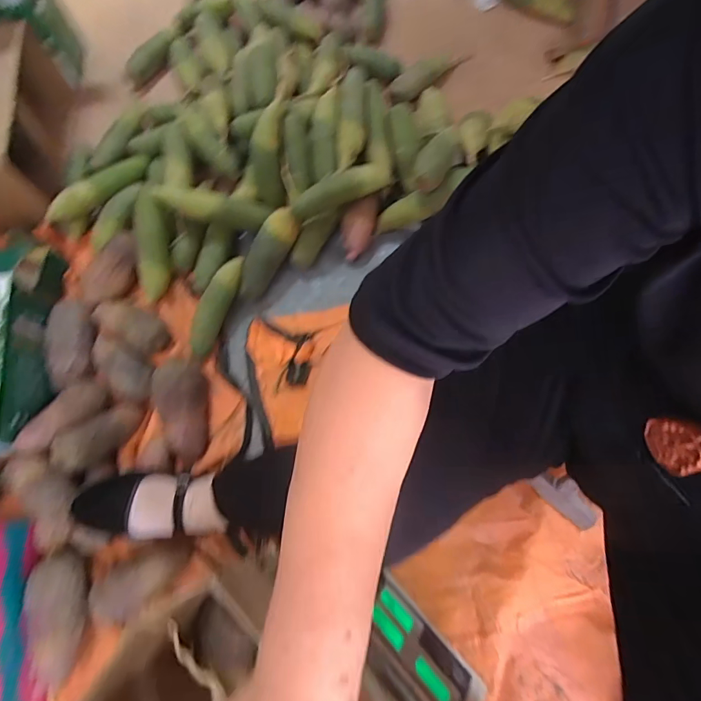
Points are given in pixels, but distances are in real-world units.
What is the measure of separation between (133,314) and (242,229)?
26.4 cm

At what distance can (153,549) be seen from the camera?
61.8cm

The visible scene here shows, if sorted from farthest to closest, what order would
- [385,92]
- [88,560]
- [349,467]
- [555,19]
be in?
[555,19]
[385,92]
[88,560]
[349,467]

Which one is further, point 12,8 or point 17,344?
point 12,8

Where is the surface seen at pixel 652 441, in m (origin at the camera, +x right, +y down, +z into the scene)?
(0.194, 0.058, 0.267)

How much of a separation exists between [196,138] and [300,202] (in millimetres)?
259

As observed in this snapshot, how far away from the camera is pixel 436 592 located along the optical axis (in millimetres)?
640

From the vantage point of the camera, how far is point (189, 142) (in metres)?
0.785

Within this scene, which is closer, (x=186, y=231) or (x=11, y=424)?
(x=11, y=424)

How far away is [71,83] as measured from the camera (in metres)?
0.957

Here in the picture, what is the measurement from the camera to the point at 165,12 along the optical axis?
1191mm

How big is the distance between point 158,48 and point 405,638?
1278mm

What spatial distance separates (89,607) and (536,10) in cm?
156.5

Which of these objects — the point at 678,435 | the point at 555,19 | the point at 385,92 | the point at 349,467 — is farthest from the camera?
the point at 555,19

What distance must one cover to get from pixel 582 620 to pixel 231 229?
2.932ft

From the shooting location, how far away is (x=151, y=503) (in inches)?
23.10

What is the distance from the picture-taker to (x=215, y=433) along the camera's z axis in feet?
2.356

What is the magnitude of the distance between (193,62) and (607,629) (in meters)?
1.325

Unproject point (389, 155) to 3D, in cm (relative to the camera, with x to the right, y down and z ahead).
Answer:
(7.4, -37.9, 78.7)

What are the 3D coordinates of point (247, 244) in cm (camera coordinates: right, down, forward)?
(-21.4, -22.1, 84.2)

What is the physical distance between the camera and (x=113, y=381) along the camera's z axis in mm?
707

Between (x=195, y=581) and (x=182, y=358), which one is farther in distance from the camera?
(x=182, y=358)

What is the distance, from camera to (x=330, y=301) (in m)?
0.799
